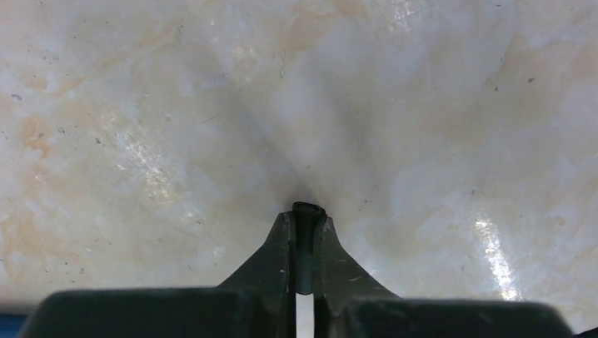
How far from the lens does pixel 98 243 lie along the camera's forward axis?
0.157 m

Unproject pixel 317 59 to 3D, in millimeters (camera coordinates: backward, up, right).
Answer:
(-129, 39, 7)

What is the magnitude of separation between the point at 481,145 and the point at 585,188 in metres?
0.053

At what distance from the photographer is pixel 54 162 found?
14.3cm

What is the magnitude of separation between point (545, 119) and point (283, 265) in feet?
0.385

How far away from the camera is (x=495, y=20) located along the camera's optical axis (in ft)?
0.409

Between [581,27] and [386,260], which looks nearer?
[581,27]

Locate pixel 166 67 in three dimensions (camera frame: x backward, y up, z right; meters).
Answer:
(-0.129, 0.036, -0.047)

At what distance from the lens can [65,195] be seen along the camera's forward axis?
148mm

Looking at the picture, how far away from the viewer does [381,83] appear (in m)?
0.133

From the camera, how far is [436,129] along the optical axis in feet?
0.457

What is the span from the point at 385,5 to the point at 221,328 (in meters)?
0.117

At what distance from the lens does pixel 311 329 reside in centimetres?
17.5

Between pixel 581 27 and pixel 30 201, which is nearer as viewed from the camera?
pixel 581 27

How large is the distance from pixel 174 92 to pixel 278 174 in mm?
50

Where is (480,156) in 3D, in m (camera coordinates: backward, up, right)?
(-0.144, 0.005, 0.073)

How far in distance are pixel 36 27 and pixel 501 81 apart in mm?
166

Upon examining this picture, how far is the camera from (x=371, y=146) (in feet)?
0.465

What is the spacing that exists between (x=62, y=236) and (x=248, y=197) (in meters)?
0.083

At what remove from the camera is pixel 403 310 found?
0.122 ft
